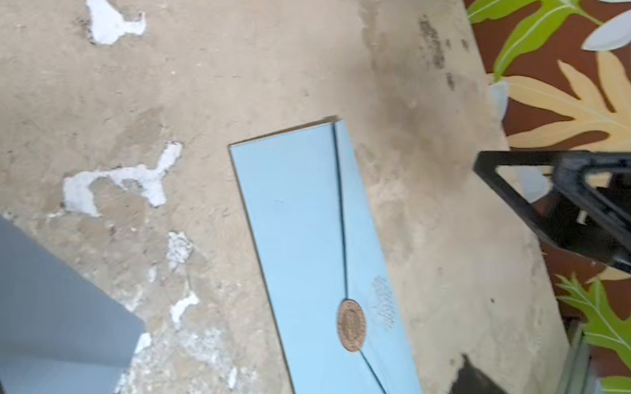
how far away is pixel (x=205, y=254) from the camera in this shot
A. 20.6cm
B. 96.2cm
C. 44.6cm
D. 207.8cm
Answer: A
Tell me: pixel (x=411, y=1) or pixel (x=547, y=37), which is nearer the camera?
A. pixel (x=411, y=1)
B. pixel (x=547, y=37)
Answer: A
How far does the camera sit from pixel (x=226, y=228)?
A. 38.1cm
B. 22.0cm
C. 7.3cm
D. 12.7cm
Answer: B
